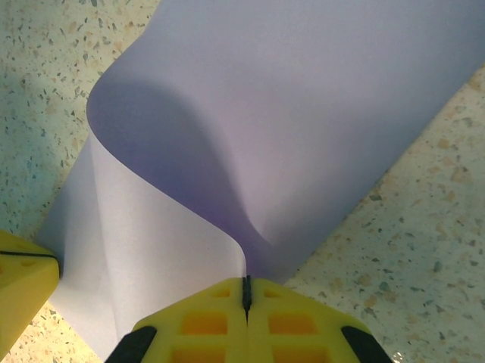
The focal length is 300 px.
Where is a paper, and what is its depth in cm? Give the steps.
Location: (248, 120)
Endpoints: (136, 41), (339, 221)
Size in the image = √((339 − 136)² + (221 − 41)²) = 271 px
Physical size ≈ 9.9 cm
Depth = focal length × physical size ÷ size in the image = 300 × 9.9 ÷ 271 = 11.0 cm
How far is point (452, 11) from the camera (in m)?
0.079
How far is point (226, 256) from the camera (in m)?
0.107
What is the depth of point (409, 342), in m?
0.090
